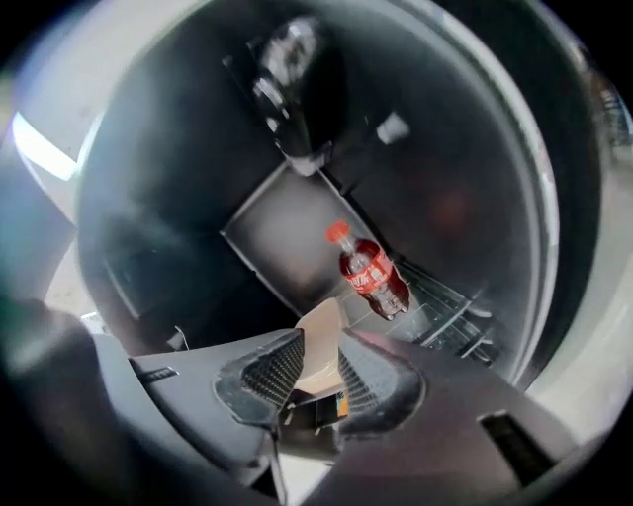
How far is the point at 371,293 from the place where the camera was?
7.46 inches

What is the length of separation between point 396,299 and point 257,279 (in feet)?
1.165

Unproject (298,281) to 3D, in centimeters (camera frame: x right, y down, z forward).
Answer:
(-5.5, 7.6, 40.8)

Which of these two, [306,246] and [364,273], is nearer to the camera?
[364,273]

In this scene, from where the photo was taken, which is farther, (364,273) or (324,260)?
(324,260)

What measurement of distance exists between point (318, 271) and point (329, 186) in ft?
0.716

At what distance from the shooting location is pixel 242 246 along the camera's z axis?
394mm

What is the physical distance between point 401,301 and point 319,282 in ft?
0.792

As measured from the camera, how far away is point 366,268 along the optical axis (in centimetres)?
17.8

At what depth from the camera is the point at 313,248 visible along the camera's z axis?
38.3 centimetres

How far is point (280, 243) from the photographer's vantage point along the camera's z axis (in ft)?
1.265

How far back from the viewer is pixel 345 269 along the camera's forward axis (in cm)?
19.4

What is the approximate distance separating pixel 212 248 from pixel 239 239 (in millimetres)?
81

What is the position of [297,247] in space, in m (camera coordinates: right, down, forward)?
(-0.054, -0.016, 0.386)

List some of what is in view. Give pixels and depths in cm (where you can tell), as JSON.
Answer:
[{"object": "cola bottle", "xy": [371, 272], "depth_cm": 17.8}, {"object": "tan container", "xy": [318, 331]}]

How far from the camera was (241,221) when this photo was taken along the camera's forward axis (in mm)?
376

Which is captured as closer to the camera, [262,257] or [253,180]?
[253,180]

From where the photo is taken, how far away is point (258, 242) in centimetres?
38.8
